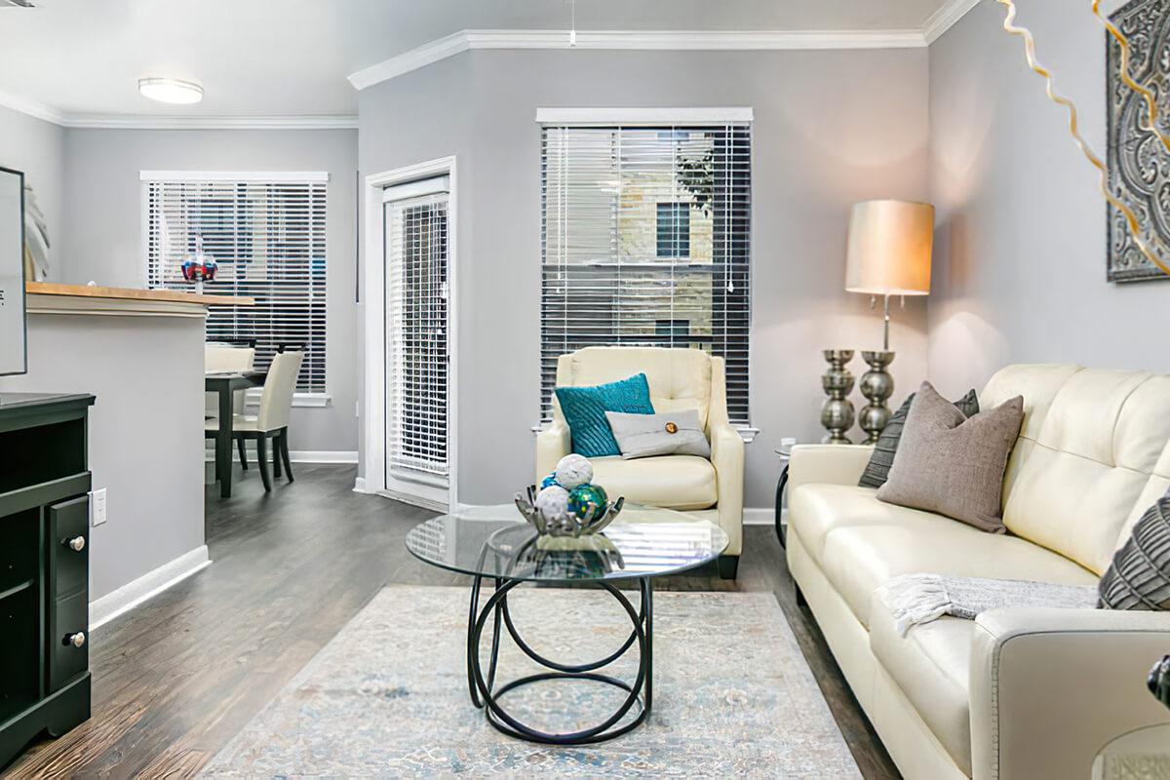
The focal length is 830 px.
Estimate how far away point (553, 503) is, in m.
2.291
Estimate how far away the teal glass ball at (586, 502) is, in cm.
229.9
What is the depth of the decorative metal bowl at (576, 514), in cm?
232.8
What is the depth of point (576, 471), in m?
2.340
